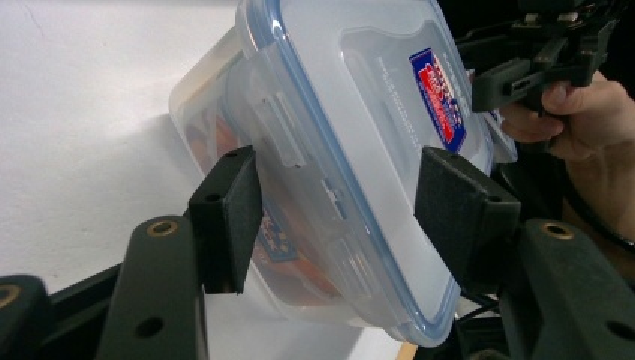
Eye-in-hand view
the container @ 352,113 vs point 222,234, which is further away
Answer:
Looks like the container @ 352,113.
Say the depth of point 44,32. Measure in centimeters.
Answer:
Estimated at 11.4 cm.
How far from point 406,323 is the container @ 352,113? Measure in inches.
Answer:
Somewhere around 2.5 in.
